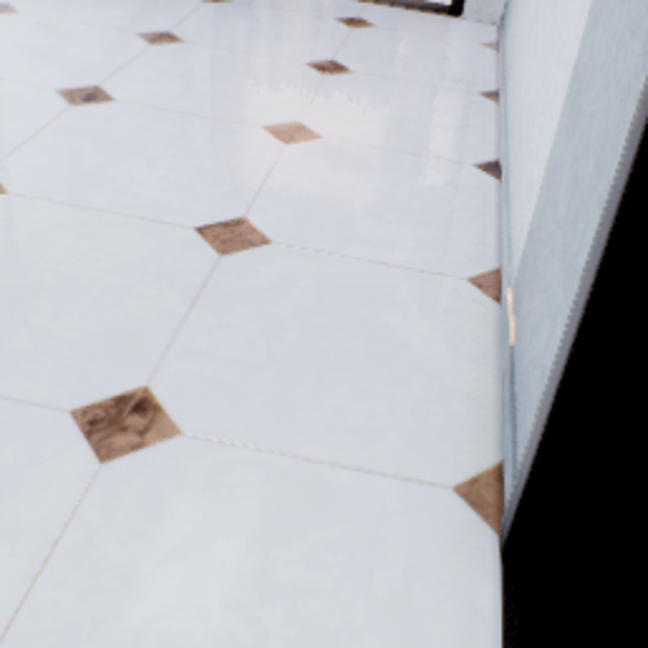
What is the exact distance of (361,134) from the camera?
2.85 meters

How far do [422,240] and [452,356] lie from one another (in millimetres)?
521

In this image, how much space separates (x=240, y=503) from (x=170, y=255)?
0.82 meters

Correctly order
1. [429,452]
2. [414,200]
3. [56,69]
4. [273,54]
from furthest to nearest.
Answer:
[273,54]
[56,69]
[414,200]
[429,452]

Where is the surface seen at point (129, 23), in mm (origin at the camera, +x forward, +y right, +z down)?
(3567, -864, -1351)

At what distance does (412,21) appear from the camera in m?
4.13

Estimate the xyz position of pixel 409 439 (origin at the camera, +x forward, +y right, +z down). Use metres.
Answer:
(1.63, 0.18, 0.23)

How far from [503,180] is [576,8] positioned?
86 cm

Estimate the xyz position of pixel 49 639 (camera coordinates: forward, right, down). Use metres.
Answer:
(1.23, -0.40, 0.45)

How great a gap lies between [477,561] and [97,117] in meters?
2.00

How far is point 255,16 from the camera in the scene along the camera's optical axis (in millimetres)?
3883

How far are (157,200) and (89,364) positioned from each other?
2.40ft

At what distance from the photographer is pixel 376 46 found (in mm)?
3709

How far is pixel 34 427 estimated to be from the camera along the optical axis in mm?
1564

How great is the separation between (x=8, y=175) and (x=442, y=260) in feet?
4.14

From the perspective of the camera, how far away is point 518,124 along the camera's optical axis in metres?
2.55

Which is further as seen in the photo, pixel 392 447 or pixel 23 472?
pixel 392 447

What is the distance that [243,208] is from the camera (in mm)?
2324

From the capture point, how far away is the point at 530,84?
2395mm

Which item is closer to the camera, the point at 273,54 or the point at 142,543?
the point at 142,543

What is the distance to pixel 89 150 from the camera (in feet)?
8.26

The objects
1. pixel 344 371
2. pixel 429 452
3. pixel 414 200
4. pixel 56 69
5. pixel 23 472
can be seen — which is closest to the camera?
pixel 23 472

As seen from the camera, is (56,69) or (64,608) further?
(56,69)
